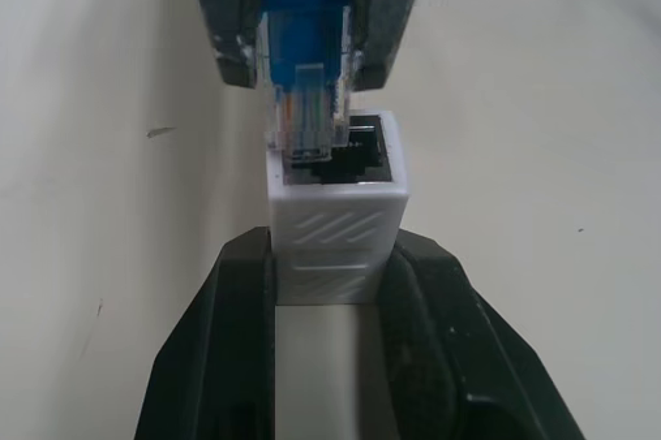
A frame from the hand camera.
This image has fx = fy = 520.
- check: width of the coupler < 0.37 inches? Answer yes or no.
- No
